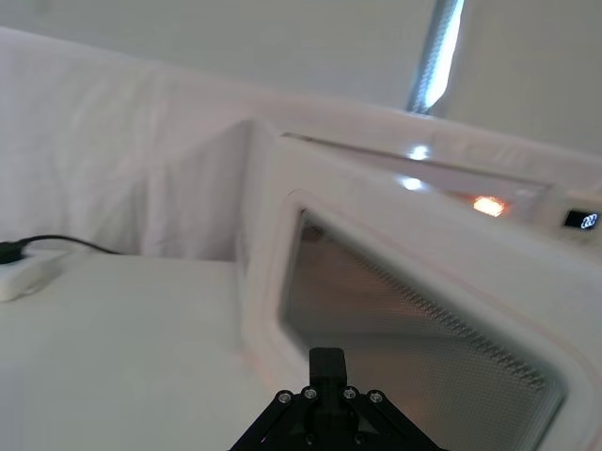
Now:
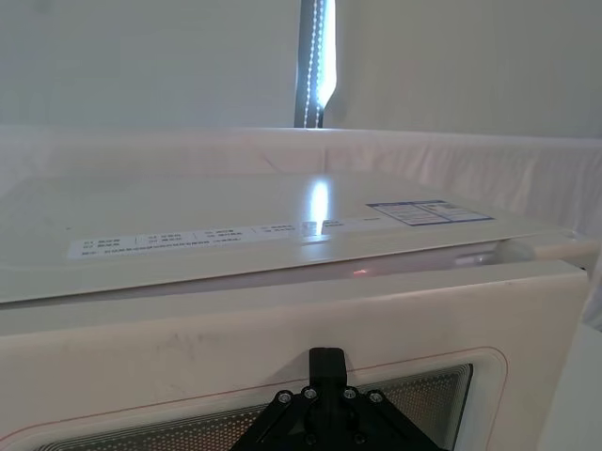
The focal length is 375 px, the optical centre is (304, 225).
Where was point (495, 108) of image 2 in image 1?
[578, 131]
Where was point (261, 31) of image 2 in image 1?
[394, 41]
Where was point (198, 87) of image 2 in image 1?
[340, 76]
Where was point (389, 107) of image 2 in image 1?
[482, 115]
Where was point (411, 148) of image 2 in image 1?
[496, 145]
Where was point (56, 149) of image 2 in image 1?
[271, 99]
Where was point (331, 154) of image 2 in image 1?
[435, 137]
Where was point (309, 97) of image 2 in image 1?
[420, 96]
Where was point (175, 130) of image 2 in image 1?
[337, 100]
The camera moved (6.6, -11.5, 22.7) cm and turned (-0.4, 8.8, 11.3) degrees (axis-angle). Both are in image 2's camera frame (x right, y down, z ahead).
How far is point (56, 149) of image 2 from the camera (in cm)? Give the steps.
Match in image 1: (271, 99)
Lens distortion: small
Without the rotation = (271, 99) rotated by (0.4, -8.8, -11.3) degrees = (186, 107)
Parallax in x = 186 − 56 = 130 px
Pixels from centre = 186 − 304 = -118 px
Depth = (focal length × move right − pixels from centre × move ahead) ÷ parallax = (375 × 6.6 − (-118) × 22.7) ÷ 130 = (2475 − (-2678.6)) ÷ 130 = 5153.6 ÷ 130 = 39.6 cm
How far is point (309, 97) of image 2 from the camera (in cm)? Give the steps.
Match in image 1: (420, 96)
Lens distortion: small
Without the rotation = (420, 96) rotated by (0.4, -8.8, -11.3) degrees = (333, 83)
Parallax in x = 333 − 309 = 24 px
Pixels from centre = 333 − 304 = 29 px
Depth = (focal length × move right − pixels from centre × move ahead) ÷ parallax = (375 × 6.6 − 29 × 22.7) ÷ 24 = (2475 − 658.3) ÷ 24 = 1816.7 ÷ 24 = 75.7 cm
